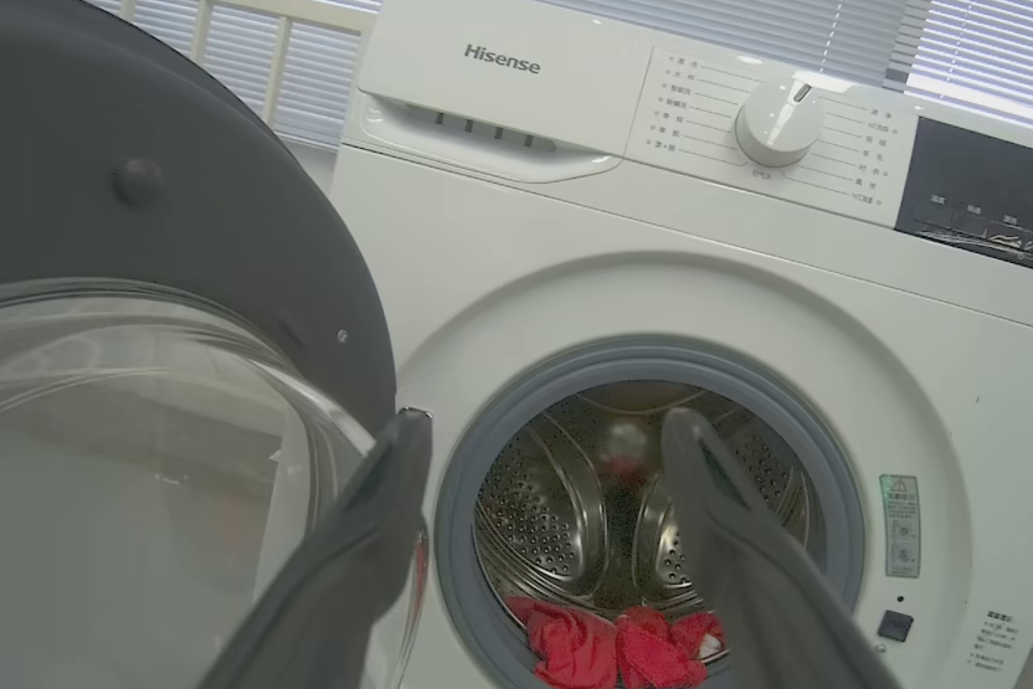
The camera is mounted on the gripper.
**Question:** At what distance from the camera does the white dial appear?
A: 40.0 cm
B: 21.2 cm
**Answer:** A

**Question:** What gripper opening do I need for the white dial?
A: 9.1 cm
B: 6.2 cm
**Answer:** B

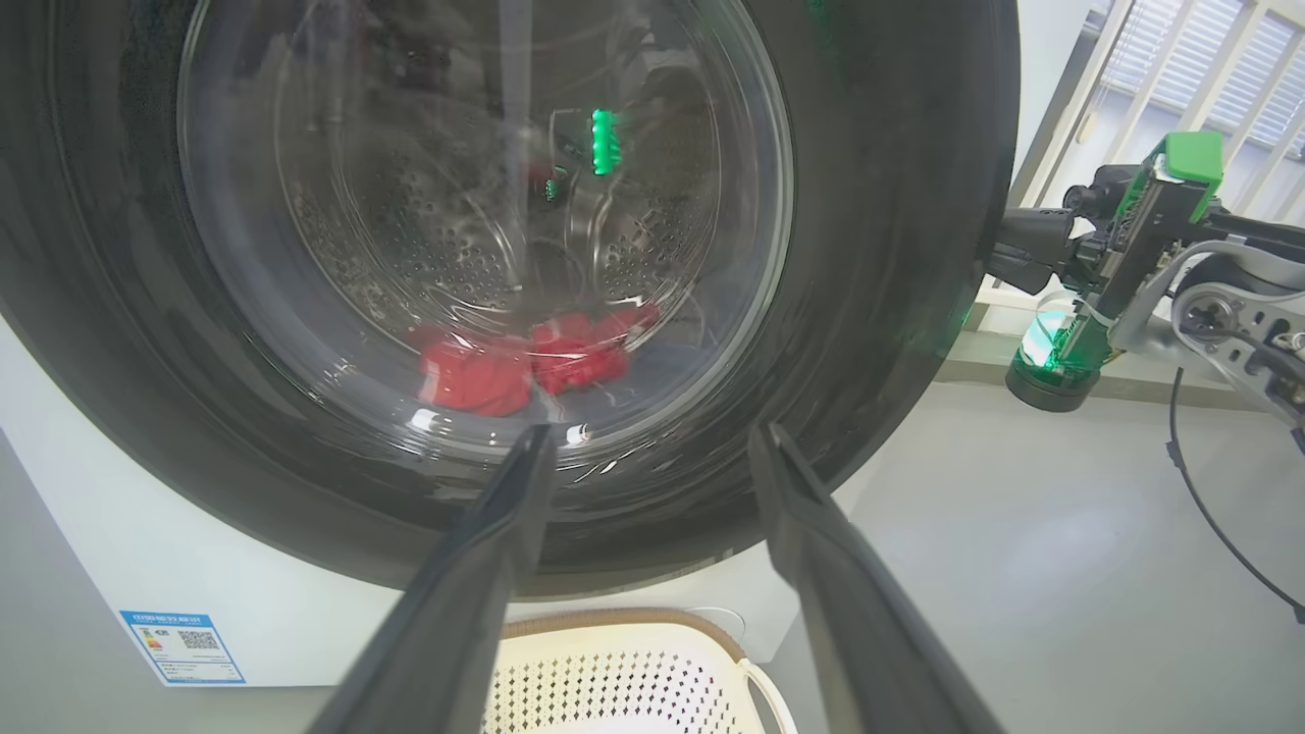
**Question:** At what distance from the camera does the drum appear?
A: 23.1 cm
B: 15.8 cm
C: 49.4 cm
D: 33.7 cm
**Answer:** D

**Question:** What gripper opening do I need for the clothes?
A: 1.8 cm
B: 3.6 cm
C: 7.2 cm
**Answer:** C

